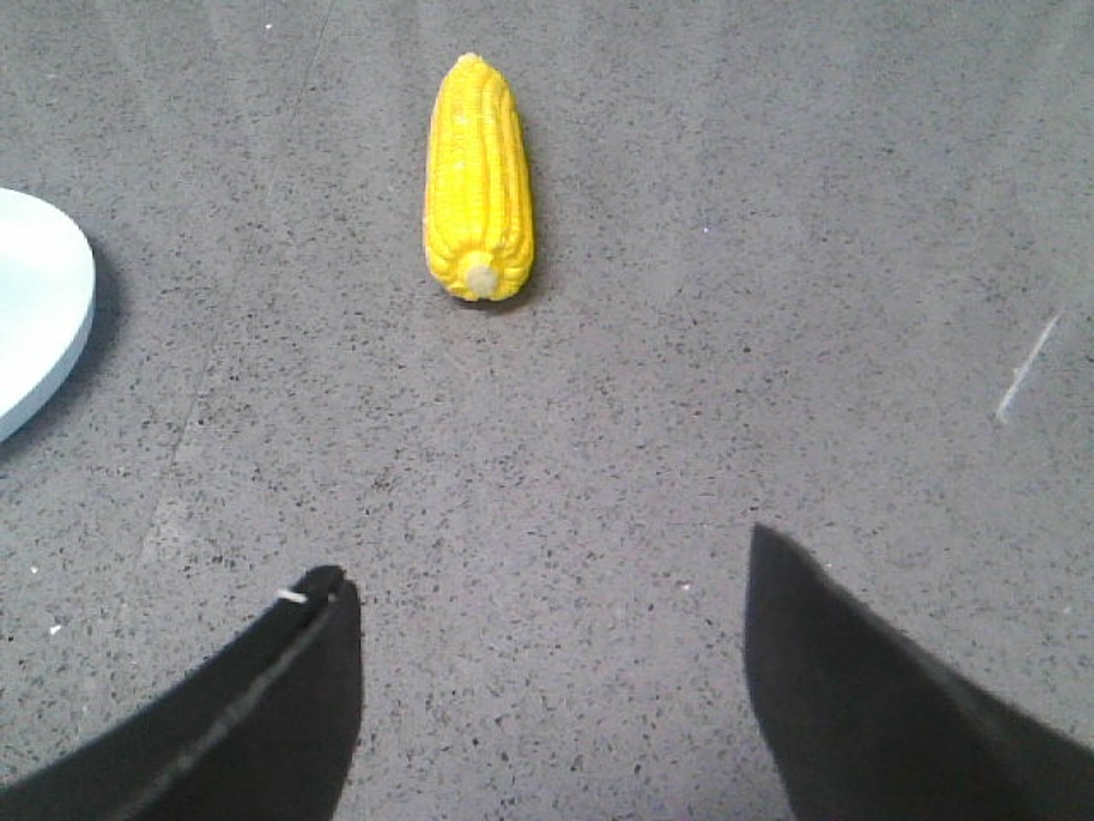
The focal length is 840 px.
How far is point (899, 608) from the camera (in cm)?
29.9
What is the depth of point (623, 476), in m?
0.334
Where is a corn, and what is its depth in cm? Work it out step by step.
Pixel: (476, 221)
Endpoints: (428, 177), (527, 177)
Size in the image = 527 - 428 = 99 px
True size ≈ 4.6 cm
Distance from the camera = focal length · true size / size in the image = 840 · 4.6 / 99 = 39.0 cm
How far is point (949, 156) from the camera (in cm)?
46.5
